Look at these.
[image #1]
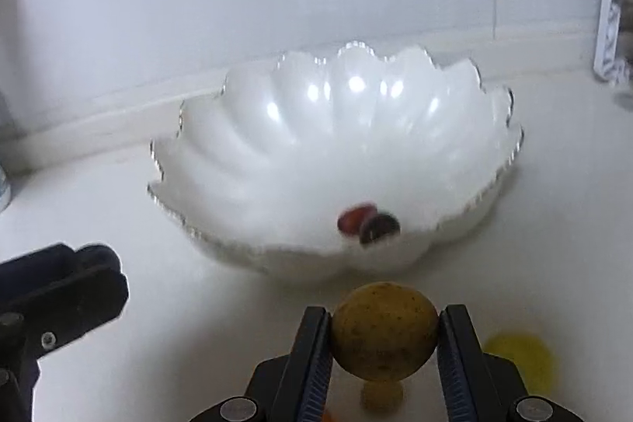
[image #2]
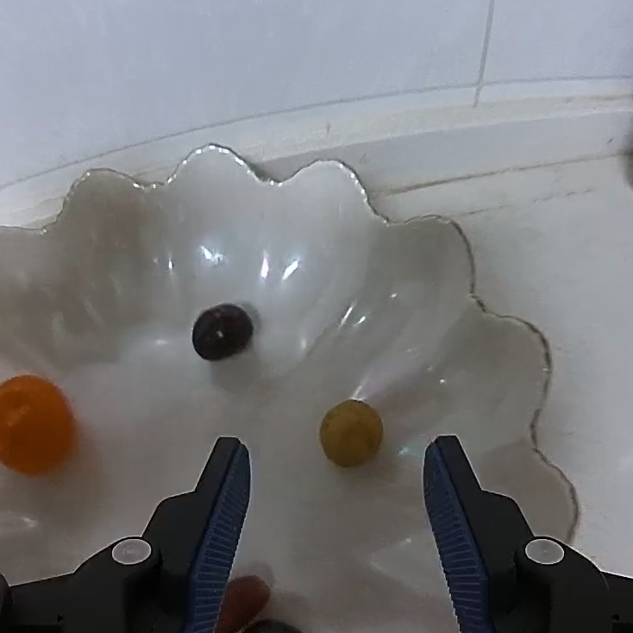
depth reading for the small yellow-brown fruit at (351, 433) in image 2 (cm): 21.3
